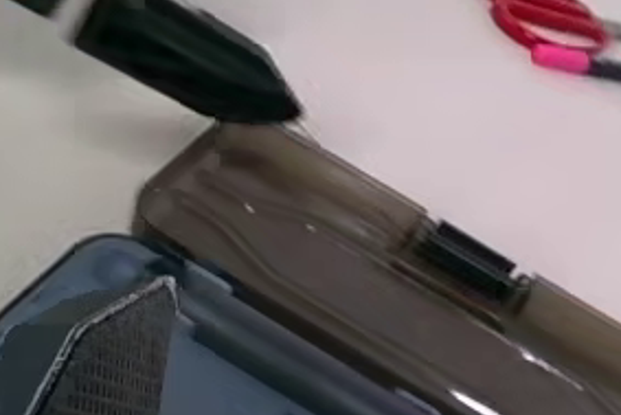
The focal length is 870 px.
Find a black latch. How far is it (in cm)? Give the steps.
Position in the image: (459, 255)
Edge pixels: (425, 235), (515, 289)
Size in the image = sqrt((515 - 425)^2 + (289 - 235)^2) = 105 px
Real size: about 3.8 cm
Depth = focal length * real size / size in the image = 870 * 3.8 / 105 = 31.5 cm
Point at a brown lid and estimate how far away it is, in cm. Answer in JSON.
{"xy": [547, 380], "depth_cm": 29.1}
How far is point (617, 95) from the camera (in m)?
0.502
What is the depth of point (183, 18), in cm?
24.7
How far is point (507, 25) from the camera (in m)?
0.501
